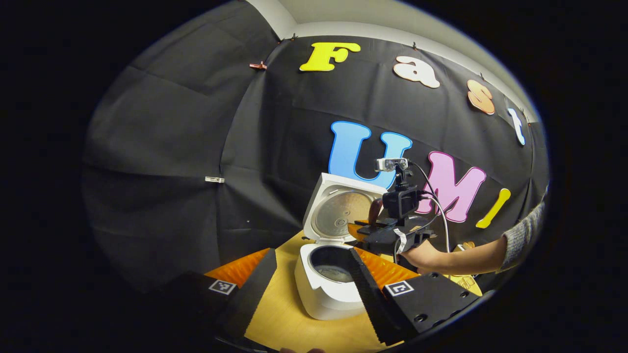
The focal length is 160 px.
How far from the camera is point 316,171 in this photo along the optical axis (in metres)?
0.677

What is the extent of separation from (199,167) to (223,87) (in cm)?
43.5

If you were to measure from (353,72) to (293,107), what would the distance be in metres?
0.350

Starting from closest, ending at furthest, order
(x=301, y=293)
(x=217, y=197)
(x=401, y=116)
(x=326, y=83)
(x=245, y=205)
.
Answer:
(x=301, y=293) < (x=401, y=116) < (x=326, y=83) < (x=217, y=197) < (x=245, y=205)

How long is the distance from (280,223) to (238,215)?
240mm

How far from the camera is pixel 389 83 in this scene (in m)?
0.505

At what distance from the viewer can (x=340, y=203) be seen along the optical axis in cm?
43.1

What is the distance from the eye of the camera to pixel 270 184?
77.3 centimetres

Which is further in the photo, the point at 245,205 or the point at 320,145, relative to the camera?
the point at 245,205

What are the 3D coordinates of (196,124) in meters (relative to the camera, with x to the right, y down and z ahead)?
(-0.479, -0.261, 0.472)

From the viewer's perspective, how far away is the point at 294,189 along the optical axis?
28.92 inches

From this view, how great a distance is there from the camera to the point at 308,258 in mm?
376

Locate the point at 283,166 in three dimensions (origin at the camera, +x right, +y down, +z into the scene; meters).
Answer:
(-0.140, -0.072, 0.727)

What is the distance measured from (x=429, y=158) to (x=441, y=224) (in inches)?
14.45

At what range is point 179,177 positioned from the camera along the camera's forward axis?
45.6 cm

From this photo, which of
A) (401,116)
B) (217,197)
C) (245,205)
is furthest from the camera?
(245,205)

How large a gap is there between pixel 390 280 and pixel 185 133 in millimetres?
725

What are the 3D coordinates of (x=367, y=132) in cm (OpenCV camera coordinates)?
(21.3, -21.6, 57.1)

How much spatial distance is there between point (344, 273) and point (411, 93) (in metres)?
0.856

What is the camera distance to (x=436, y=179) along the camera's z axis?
502mm

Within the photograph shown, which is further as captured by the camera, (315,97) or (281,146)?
(281,146)

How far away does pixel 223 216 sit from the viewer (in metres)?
0.689

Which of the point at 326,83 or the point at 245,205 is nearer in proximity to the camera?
the point at 326,83
